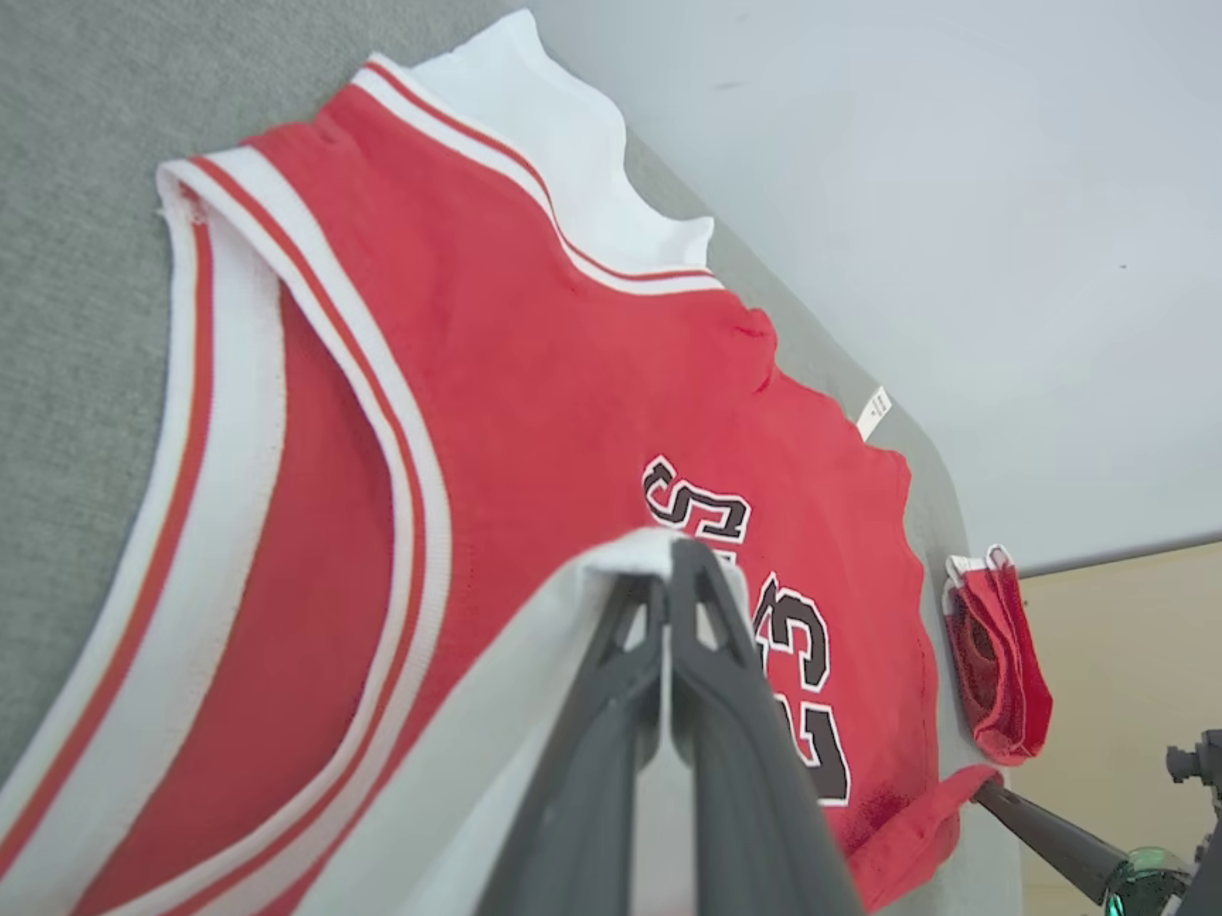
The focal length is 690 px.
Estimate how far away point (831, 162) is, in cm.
51.5
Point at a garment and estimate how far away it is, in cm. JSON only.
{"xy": [480, 391], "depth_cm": 19.3}
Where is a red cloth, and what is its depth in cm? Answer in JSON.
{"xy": [1008, 702], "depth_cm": 45.5}
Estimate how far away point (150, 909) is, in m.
0.115
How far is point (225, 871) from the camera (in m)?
0.125
